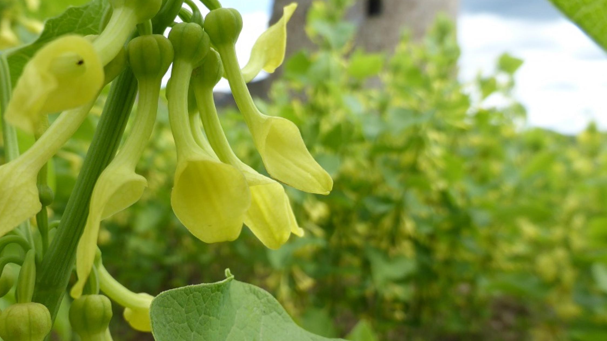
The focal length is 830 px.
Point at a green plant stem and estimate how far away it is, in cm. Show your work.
Position in the image: (83, 193)
Opposite edges: (42, 303), (130, 72)
Size in the image = sqrt((130 - 42)**2 + (303 - 72)**2) = 247 px
Actual size ~ 2.7 cm
Distance = focal length * actual size / size in the image = 830 * 2.7 / 247 = 9.1 cm
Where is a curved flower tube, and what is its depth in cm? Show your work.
Position in the image: (126, 160)
Opposite edges: (74, 297), (162, 36)
Size in the image = sqrt((162 - 74)**2 + (297 - 36)**2) = 275 px
Actual size ~ 2.8 cm
Distance = focal length * actual size / size in the image = 830 * 2.8 / 275 = 8.5 cm
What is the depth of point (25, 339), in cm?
8.4
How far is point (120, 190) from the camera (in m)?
0.08
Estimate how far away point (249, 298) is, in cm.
10.7
